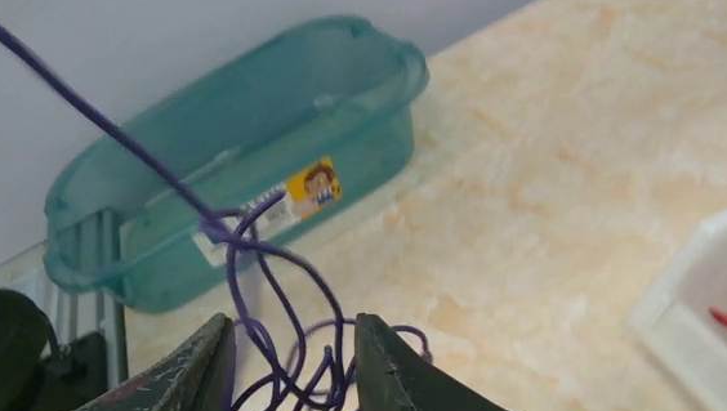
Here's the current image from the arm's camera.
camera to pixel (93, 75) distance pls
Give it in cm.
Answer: 56.4 cm.
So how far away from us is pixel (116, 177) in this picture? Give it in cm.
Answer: 59.2 cm.
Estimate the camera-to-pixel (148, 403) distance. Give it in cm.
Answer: 8.0 cm.
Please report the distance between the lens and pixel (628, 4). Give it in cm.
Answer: 59.2 cm.
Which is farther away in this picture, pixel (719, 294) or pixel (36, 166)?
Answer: Pixel (36, 166).
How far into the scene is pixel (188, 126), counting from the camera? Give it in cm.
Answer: 60.4 cm.
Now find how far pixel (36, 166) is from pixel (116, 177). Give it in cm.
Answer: 8.9 cm.
